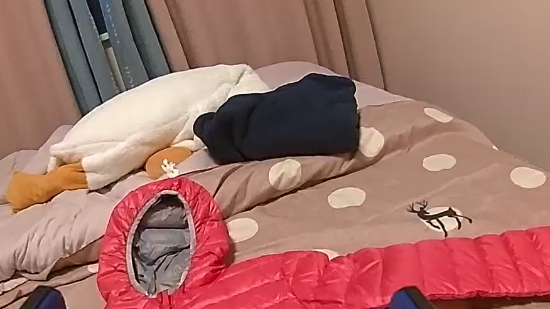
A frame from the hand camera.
- Along whichever side is longest, how long is the navy garment at (309, 116) in centimetres?
- I'd put the navy garment at (309, 116) at 30.4cm.
- Estimate how far from the lens the navy garment at (309, 116) is. Report lengths in centimetres.
- 68.6cm from the camera.
